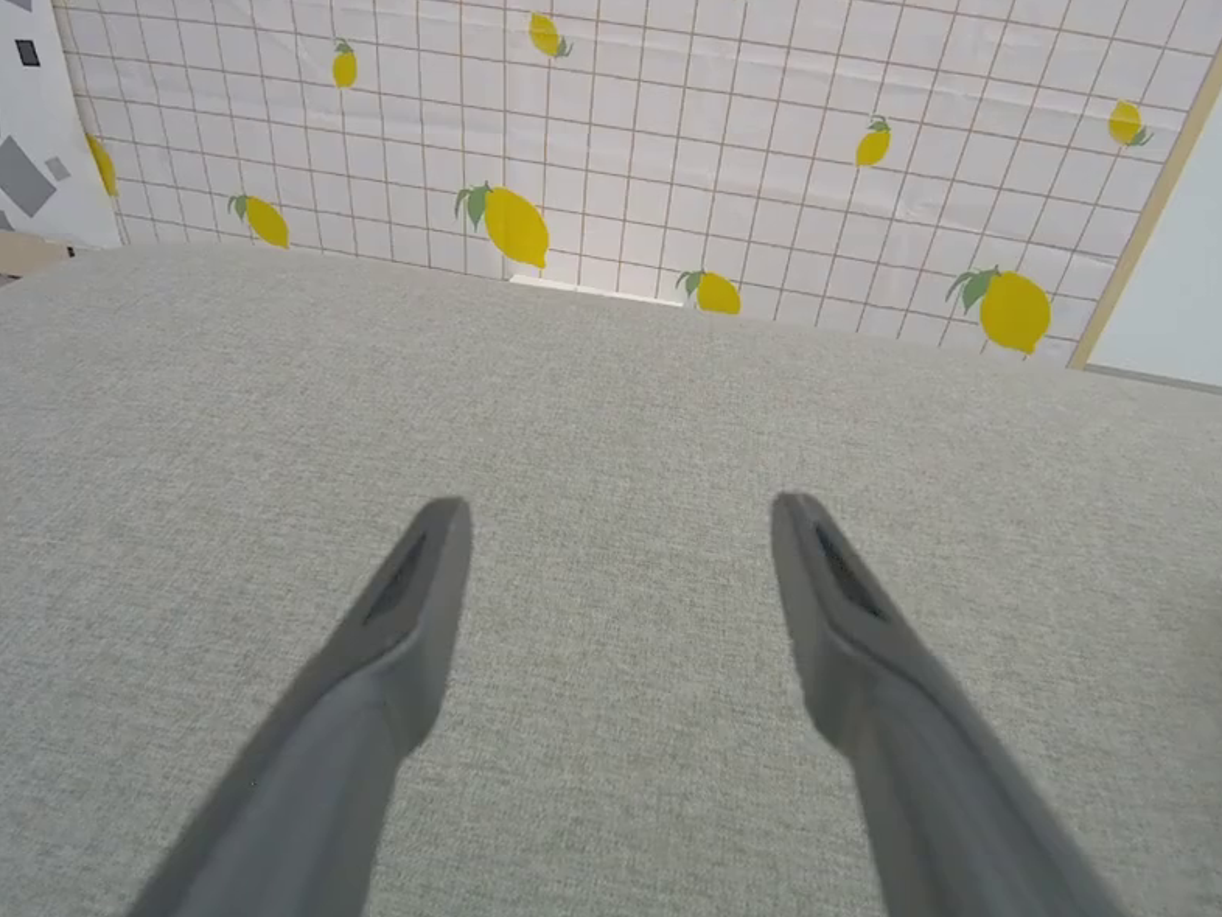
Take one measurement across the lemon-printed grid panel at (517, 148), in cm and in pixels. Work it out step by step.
Actual size: about 119.3 cm
Endpoints: (108, 148), (1171, 148)
Apparent size = 1171 - 108 = 1063 px
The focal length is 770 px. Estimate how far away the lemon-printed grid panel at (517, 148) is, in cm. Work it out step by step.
Distance from the camera = focal length * actual size / apparent size = 770 * 119.3 / 1063 = 86.4 cm
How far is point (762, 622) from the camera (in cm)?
23.1
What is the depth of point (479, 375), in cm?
33.6
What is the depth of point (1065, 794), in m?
0.192
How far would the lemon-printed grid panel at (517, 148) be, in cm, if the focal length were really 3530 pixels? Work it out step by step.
Distance from the camera = focal length * actual size / apparent size = 3530 * 119.3 / 1063 = 396.2 cm
